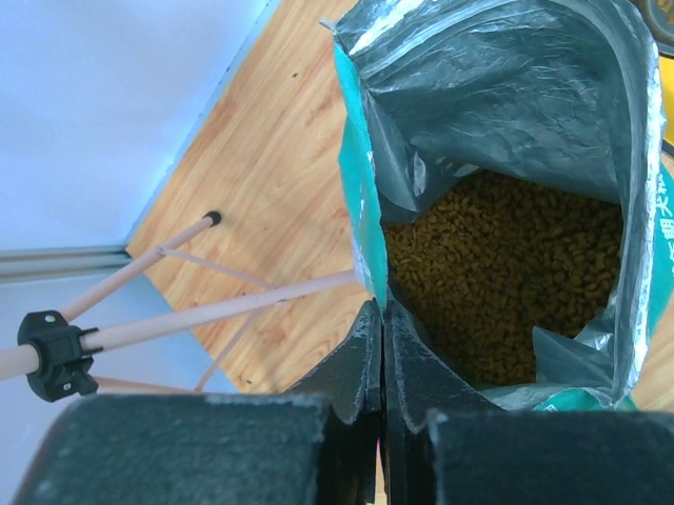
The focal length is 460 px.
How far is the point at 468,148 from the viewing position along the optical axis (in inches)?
8.26

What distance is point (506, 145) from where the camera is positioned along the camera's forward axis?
20.0 centimetres

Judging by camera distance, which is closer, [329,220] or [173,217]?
[329,220]

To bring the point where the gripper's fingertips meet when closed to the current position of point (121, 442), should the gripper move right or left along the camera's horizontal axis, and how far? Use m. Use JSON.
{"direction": "left", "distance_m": 0.031}

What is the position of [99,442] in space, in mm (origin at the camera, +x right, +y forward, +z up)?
(-17, 34, -14)

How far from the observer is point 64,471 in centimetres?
3.3

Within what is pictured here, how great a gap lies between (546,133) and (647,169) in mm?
79

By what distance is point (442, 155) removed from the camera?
21.6 cm

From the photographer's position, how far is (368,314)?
129 mm

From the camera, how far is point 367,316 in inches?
4.97

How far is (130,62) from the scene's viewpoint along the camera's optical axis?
53.9 centimetres

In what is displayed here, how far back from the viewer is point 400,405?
7.0cm

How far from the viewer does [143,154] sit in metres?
0.65

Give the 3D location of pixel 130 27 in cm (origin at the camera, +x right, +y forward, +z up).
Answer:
(-21.8, 50.9, 23.9)

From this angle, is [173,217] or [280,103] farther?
[173,217]

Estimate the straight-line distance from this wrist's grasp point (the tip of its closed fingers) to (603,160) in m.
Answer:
0.11

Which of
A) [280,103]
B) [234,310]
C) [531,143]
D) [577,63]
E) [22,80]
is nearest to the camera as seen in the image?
[577,63]

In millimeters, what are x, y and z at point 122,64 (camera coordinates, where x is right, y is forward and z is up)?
(-237, 536, 210)

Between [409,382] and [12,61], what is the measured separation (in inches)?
21.12

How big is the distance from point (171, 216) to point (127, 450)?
690 millimetres

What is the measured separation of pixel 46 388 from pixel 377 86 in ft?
1.01

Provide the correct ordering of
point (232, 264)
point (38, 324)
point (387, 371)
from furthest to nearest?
point (232, 264) → point (38, 324) → point (387, 371)

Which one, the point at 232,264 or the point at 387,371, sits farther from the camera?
the point at 232,264

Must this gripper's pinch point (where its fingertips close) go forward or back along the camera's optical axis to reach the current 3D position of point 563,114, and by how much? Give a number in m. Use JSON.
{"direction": "forward", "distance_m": 0.019}

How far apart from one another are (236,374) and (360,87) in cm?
55.5

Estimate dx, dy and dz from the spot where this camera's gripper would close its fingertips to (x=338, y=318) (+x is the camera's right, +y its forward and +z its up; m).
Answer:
(-0.012, 0.411, -0.061)

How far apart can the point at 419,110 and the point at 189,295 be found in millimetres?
563
